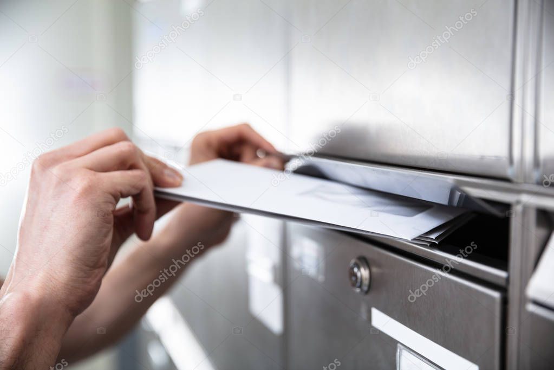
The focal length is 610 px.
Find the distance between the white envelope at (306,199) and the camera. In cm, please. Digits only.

35.2

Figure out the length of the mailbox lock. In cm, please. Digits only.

2.2

